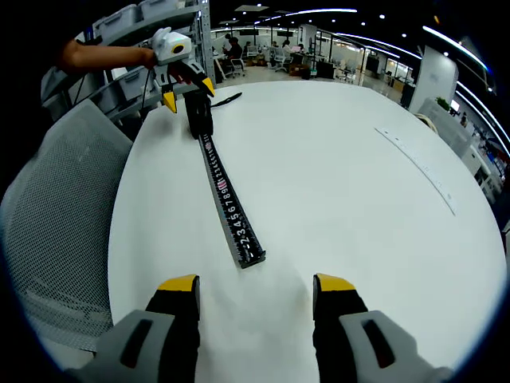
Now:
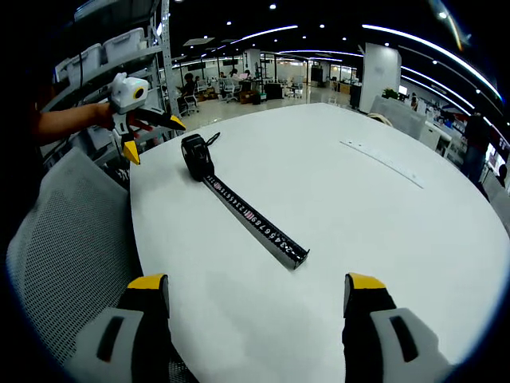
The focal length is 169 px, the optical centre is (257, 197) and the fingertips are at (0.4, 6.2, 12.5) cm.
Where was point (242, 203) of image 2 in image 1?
[221, 169]
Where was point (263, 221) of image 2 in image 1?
[232, 195]
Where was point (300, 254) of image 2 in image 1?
[255, 252]
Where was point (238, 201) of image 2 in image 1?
[219, 166]
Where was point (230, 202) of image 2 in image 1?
[211, 165]
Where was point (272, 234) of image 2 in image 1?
[234, 214]
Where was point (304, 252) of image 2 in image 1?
[260, 251]
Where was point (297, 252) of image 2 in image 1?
[253, 248]
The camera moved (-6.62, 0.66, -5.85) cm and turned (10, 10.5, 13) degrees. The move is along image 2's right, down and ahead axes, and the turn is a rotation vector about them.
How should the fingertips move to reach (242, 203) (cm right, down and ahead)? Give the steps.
Same point in image 1: (221, 169)
Lens distortion: small
With the camera's turn undone = (221, 169) rotated by (-10, -10.5, -13) degrees = (185, 211)
Disparity in x = 185 − 242 = -57 px
Pixels from centre = 185 − 257 = -72 px
Depth = (focal length × move right − pixels from centre × move ahead) / disparity = (169 × (-6.62) − (-72) × (-5.85)) / (-57) = (-1118.78 − 421.2) / (-57) = -1539.98 / (-57) = 27.0 cm
Right of the camera = (x − centre x) × depth / focal length = (242 − 257) × 27.0 / 169 = -2.4 cm
Down from the camera = (y − centre y) × depth / focal length = (203 − 197) × 27.0 / 169 = 1.0 cm
Offset = (right, down, depth) − fingertips = (-2.4, 1.0, 27.0) − (0.4, 6.2, 12.5) = (-2.8, -5.2, 14.5) cm
Between the fingers? no
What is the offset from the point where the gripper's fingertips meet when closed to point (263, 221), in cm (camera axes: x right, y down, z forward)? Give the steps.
Same point in image 1: (232, 195)
Lens distortion: small
With the camera's turn undone = (232, 195) rotated by (-10, -10.5, -13) degrees = (202, 235)
Disparity in x = 202 − 263 = -61 px
Pixels from centre = 202 − 257 = -55 px
Depth = (focal length × move right − pixels from centre × move ahead) / disparity = (169 × (-6.62) − (-55) × (-5.85)) / (-61) = (-1118.78 − 321.75) / (-61) = -1440.53 / (-61) = 23.6 cm
Right of the camera = (x − centre x) × depth / focal length = (263 − 257) × 23.6 / 169 = 0.8 cm
Down from the camera = (y − centre y) × depth / focal length = (221 − 197) × 23.6 / 169 = 3.4 cm
Offset = (right, down, depth) − fingertips = (0.8, 3.4, 23.6) − (0.4, 6.2, 12.5) = (0.4, -2.8, 11.1) cm
Between the fingers? no
